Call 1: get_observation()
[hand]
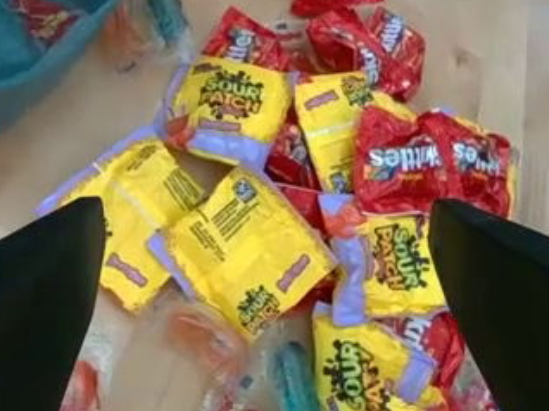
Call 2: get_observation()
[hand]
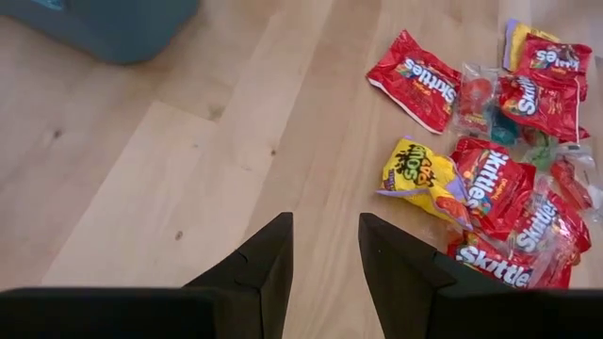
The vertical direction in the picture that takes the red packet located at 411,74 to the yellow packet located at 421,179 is down.
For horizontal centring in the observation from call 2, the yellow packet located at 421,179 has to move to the left.
